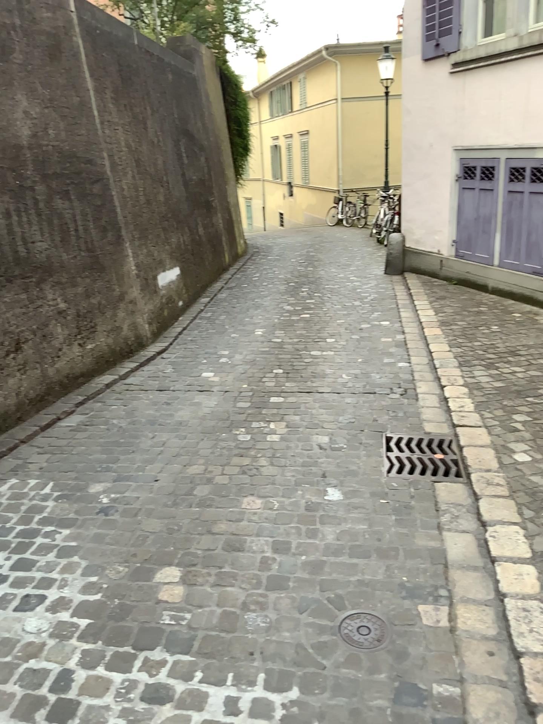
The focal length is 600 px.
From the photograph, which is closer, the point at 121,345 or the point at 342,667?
the point at 342,667

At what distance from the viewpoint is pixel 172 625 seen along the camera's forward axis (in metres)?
2.00

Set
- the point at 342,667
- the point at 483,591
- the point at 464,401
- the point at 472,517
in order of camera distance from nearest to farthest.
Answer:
the point at 342,667, the point at 483,591, the point at 472,517, the point at 464,401

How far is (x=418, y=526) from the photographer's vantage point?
8.25 ft

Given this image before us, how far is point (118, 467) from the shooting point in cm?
312

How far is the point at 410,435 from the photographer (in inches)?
132

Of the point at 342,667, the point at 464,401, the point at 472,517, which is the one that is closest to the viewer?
the point at 342,667

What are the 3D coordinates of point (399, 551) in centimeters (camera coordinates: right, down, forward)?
(49, 75, 236)

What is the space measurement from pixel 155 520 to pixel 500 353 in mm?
3153

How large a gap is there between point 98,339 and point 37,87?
1.77 meters

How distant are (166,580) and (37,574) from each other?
0.51 m

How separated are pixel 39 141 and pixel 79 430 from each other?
1946mm

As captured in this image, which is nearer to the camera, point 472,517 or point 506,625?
point 506,625

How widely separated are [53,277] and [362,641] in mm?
3135

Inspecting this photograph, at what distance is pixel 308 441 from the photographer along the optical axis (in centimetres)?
335

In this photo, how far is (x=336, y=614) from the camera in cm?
204

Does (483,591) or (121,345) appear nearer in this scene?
(483,591)

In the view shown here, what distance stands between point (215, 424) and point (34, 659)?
186 cm

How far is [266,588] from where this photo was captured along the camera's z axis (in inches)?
85.5

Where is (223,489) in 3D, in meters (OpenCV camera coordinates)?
(-0.23, 0.62, 2.87)

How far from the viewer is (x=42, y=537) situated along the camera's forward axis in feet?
8.25

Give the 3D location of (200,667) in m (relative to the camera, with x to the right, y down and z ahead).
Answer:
(-0.22, 0.93, 1.83)

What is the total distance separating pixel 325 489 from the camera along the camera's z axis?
2.84 metres
